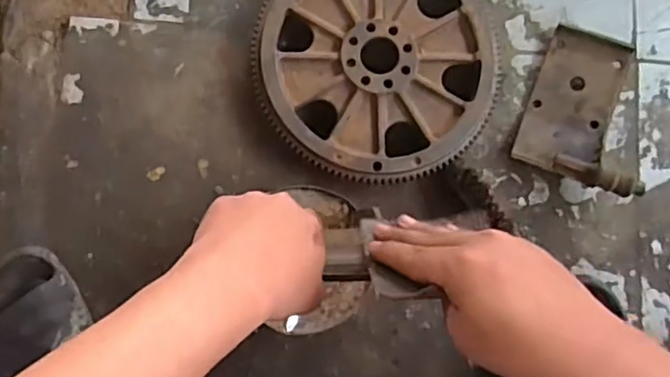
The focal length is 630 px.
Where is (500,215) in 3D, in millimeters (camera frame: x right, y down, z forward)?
(198, 31, 775)

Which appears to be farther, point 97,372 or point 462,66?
point 462,66

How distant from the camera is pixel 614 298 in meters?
0.815

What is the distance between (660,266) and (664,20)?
1.091 feet

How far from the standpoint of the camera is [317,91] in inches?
31.19

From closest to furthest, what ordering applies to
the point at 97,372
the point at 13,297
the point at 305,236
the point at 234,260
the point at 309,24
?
the point at 97,372
the point at 234,260
the point at 305,236
the point at 13,297
the point at 309,24

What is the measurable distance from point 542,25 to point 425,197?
0.288 meters

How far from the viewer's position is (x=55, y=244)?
0.763 m

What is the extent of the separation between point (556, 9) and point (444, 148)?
26.4 centimetres

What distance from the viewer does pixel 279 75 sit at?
0.781m

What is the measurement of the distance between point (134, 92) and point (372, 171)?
32.2 centimetres

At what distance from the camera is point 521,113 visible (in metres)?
0.849

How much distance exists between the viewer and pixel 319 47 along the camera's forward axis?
31.23 inches

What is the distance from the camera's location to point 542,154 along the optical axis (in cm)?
82.5

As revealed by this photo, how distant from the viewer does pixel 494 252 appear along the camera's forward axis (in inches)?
15.57

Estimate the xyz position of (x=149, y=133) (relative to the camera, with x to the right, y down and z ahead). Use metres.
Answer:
(-0.239, -0.071, 0.797)

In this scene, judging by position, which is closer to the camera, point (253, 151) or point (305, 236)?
point (305, 236)

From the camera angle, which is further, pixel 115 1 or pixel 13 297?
pixel 115 1

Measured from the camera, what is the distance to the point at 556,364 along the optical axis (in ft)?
1.178

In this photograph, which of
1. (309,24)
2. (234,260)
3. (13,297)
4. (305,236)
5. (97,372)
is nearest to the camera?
(97,372)

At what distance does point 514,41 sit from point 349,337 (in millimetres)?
451

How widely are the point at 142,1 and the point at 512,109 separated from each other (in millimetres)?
509

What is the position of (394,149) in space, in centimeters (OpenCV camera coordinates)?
(7.3, -4.9, 79.2)
